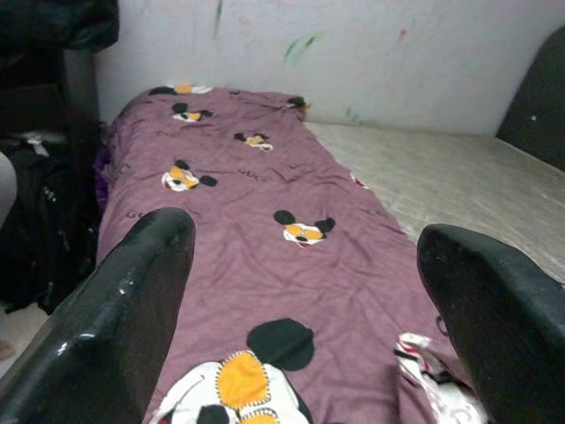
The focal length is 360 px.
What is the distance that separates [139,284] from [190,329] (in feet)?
1.645

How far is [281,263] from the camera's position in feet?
2.259

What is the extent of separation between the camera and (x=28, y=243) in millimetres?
901

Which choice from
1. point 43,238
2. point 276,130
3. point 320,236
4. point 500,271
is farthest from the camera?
point 276,130

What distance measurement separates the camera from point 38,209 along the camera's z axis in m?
0.880

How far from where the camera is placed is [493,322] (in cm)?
6.9

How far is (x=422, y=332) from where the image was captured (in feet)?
1.928

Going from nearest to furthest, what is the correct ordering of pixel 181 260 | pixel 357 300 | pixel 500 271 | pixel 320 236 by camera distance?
pixel 500 271
pixel 181 260
pixel 357 300
pixel 320 236

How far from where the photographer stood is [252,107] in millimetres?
1334

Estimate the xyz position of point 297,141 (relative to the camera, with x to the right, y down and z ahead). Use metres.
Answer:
(0.044, -0.231, 1.228)

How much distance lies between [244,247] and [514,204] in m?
0.962

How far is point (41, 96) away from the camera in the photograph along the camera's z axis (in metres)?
0.906

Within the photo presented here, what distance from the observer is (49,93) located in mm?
911

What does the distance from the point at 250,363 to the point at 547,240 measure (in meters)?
0.939

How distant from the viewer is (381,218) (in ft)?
2.953

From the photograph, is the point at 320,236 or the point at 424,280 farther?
the point at 320,236

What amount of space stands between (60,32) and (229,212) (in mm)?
568

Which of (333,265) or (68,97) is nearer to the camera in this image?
(333,265)

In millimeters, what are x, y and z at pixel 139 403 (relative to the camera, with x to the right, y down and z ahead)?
(-29, 38, 71)

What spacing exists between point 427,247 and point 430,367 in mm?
442

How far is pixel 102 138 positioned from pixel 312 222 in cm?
89.3

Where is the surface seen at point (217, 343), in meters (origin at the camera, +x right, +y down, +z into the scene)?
(-0.095, 0.191, 0.512)

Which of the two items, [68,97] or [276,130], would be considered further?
[276,130]
